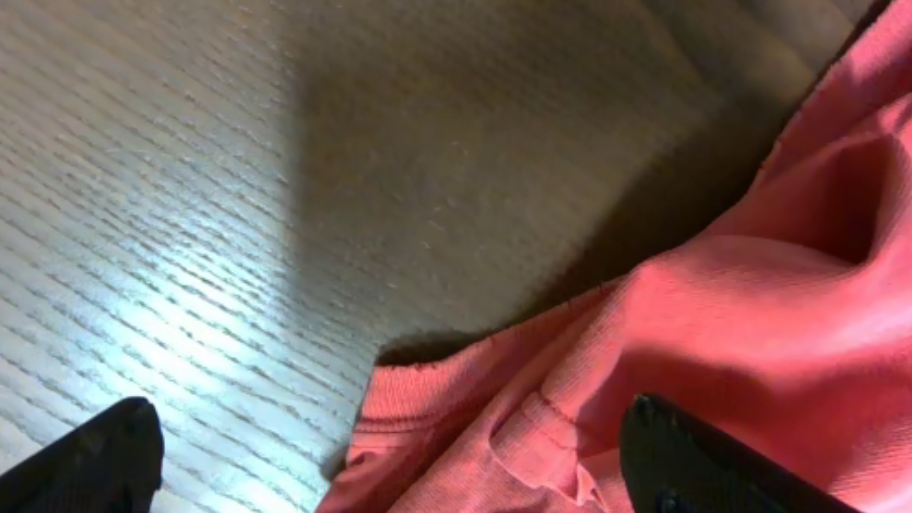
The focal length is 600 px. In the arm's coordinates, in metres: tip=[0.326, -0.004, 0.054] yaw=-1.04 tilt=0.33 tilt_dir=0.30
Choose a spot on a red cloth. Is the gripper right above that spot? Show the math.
Red cloth: pixel (792, 325)
Going straight down, the gripper lands at: (370, 307)
Gap right in the image ≈ 0.096 m
Gap up in the image ≈ 0.004 m
Image right, in the arm's axes = (cos(yaw), sin(yaw)) = (cos(-1.04), sin(-1.04)) = (0.506, -0.862)
Image up, in the arm's axes = (-sin(yaw), cos(yaw)) = (0.862, 0.506)
Move = gap right × image right + gap up × image up = 0.096 × (0.506, -0.862) + 0.004 × (0.862, 0.506) = (0.052, -0.081) m
Target = tip + move = (0.326, -0.004) + (0.052, -0.081) = (0.378, -0.085) m
Length of the move = √(0.052² + (-0.081)²) = 0.096 m
Lined up (within 0.02 m)? 0.096 ≥ 0.02, so no
